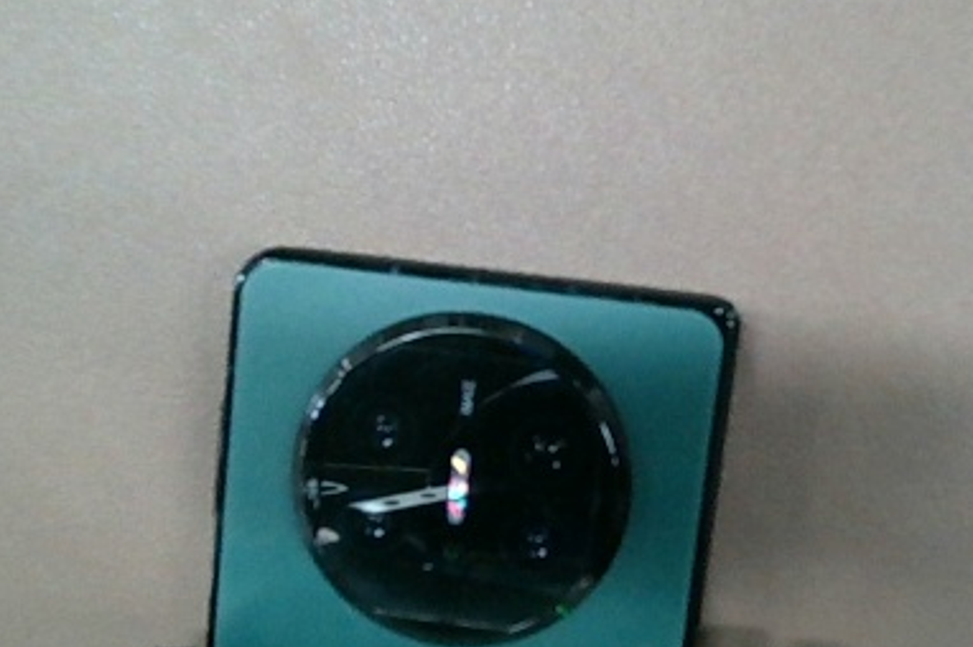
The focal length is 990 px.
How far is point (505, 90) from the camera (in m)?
0.144
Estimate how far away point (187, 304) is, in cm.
14.8
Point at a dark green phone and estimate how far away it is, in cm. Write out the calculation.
Pixel: (472, 454)
Opposite edges: (215, 584), (693, 625)
Apparent size = sqrt((693 - 215)^2 + (625 - 584)^2) = 480 px
Actual size: about 6.8 cm
Distance = focal length * actual size / apparent size = 990 * 6.8 / 480 = 14.0 cm
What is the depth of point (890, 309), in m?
0.145
